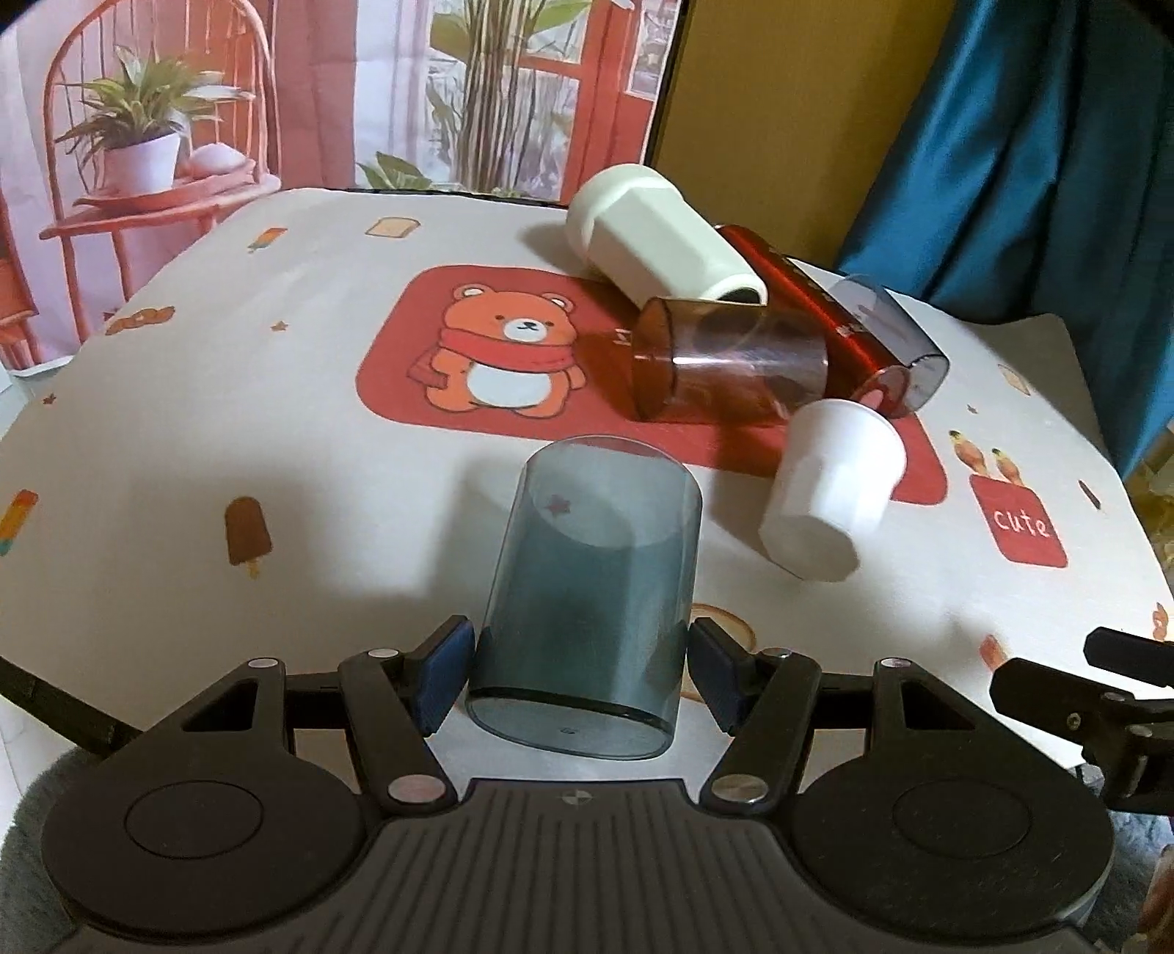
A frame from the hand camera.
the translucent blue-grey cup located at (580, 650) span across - 5.4 centimeters
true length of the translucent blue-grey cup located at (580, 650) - 9.5 centimeters
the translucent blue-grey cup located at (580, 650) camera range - 13.1 centimeters
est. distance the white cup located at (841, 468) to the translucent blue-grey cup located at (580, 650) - 15.1 centimeters
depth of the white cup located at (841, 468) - 21.7 centimeters
